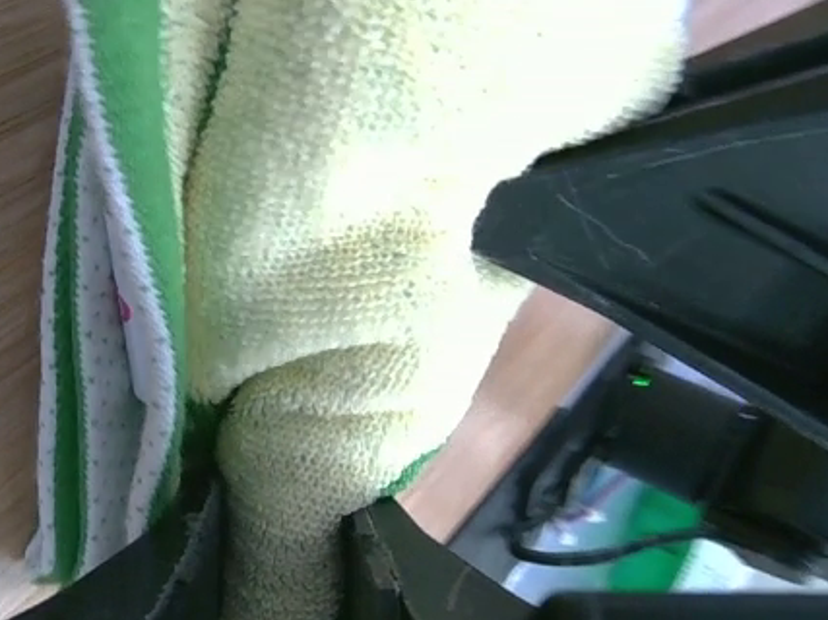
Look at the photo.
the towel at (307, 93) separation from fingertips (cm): 7.6
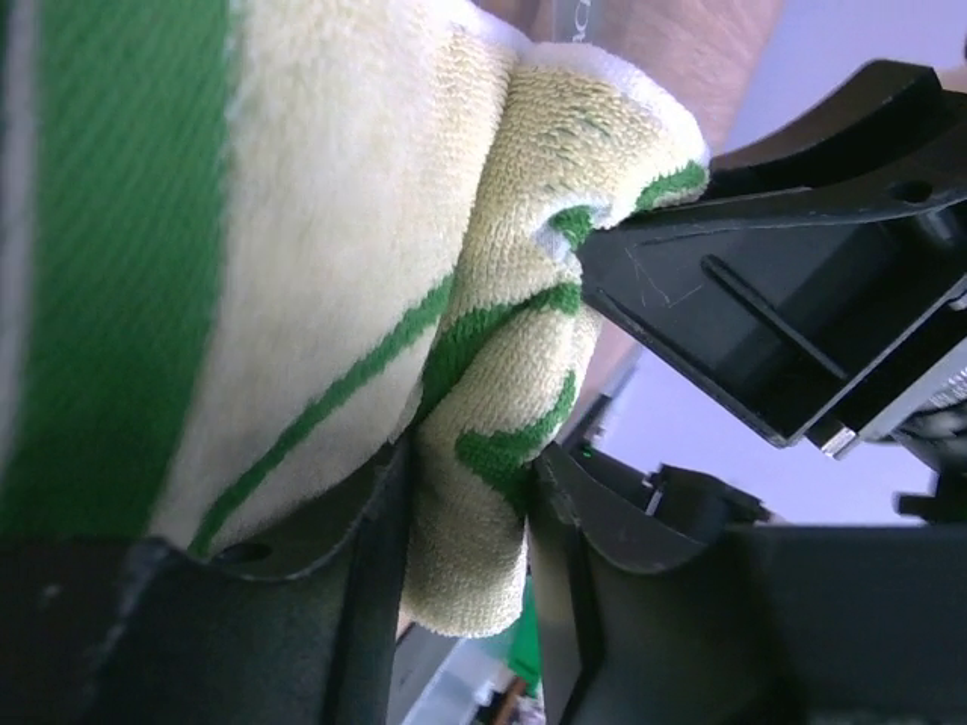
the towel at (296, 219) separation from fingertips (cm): 7.9
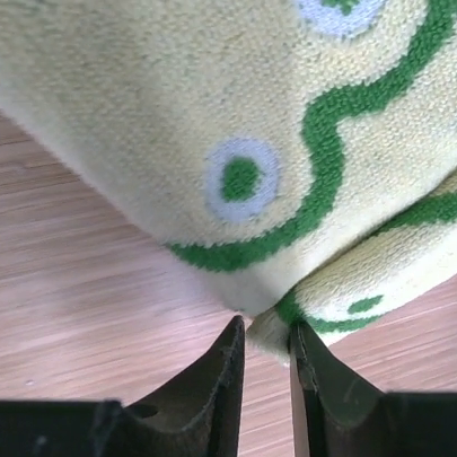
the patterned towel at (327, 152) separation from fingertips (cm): 6.5
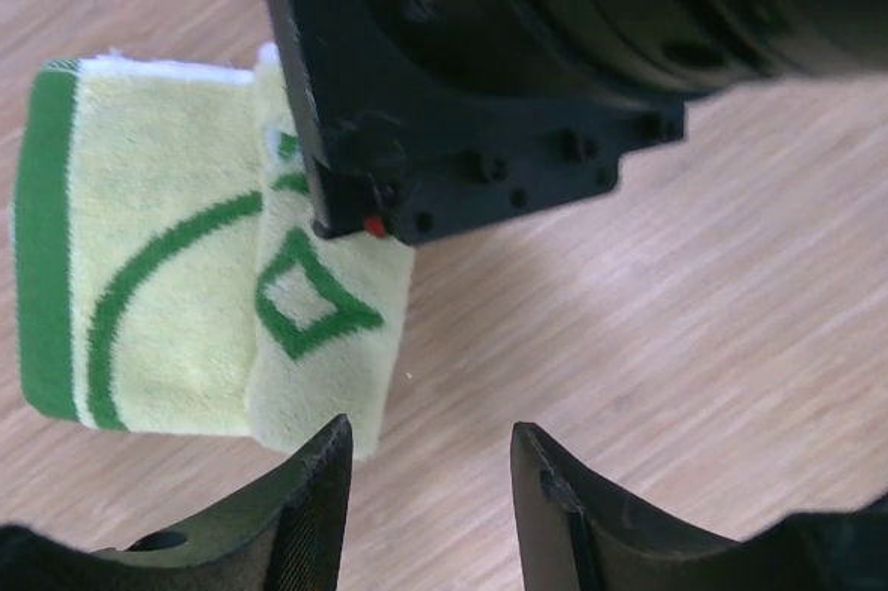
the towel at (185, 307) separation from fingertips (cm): 10.3
